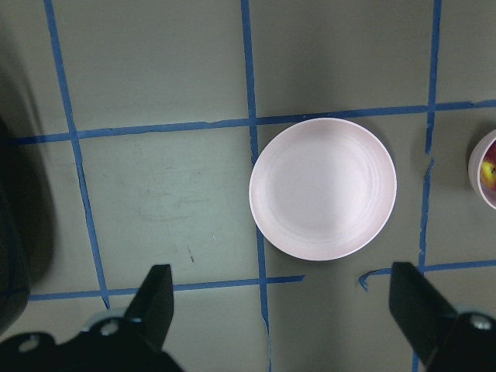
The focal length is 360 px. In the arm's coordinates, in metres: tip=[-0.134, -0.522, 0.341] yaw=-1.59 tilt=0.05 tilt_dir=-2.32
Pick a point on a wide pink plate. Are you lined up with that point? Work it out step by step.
Wide pink plate: at (322, 182)
Spot straight below the gripper: (259, 156)
Gap right in the image ≈ 0.088 m
Gap up in the image ≈ -0.042 m
Image right, in the arm's axes = (cos(yaw), sin(yaw)) = (cos(-1.59), sin(-1.59)) = (-0.019, -1.000)
Image up, in the arm's axes = (-sin(yaw), cos(yaw)) = (1.000, -0.019)
Move = gap right · image right + gap up · image up = 0.088 · (-0.019, -1.000) + (-0.042) · (1.000, -0.019) = (-0.044, -0.087) m
Target = tip + move = (-0.134, -0.522) + (-0.044, -0.087) = (-0.178, -0.609) m
Distance to move = √((-0.044)² + (-0.087)²) = 0.097 m
Lined up (within 0.02 m)? 0.097 ≥ 0.02, so no
